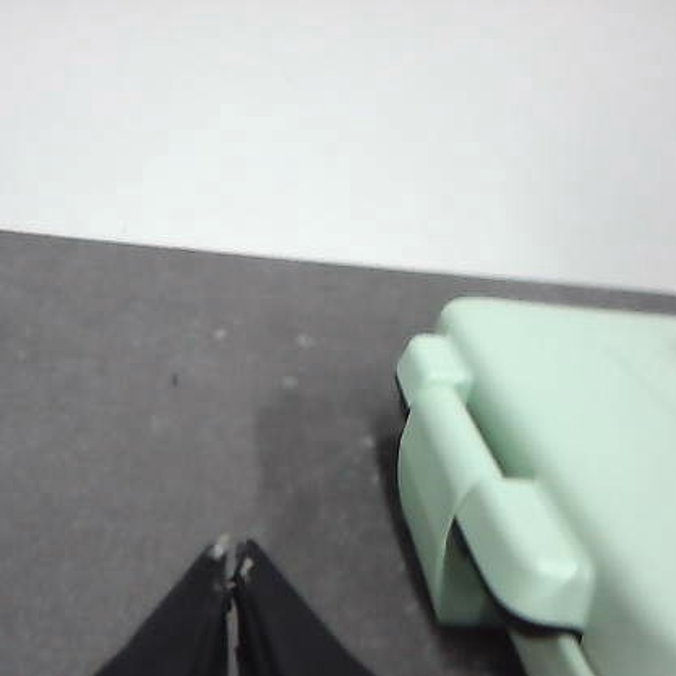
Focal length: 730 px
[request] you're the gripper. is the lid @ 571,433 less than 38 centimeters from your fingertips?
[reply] Yes
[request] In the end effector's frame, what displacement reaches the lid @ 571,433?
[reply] Right: 12.6 centimeters, down: 4.1 centimeters and forward: 14.9 centimeters
